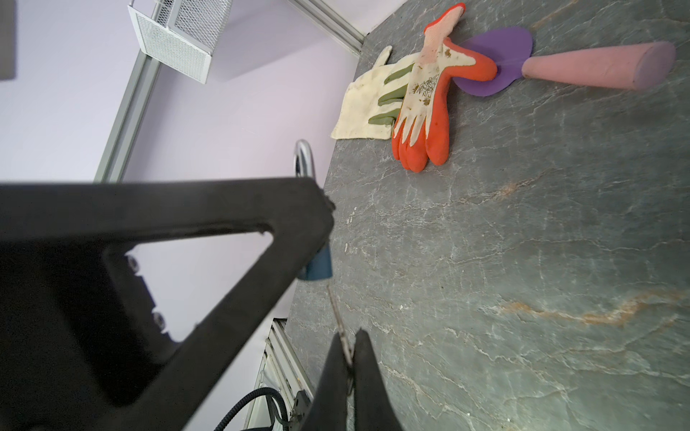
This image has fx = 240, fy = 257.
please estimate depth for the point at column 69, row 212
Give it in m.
0.05 meters.
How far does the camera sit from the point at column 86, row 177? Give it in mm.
415 millimeters.
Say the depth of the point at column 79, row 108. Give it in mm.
408 millimeters.
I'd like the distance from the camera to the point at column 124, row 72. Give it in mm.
432 millimeters.
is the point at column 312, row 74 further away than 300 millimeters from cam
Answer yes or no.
Yes.
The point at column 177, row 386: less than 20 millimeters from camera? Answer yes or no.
No.
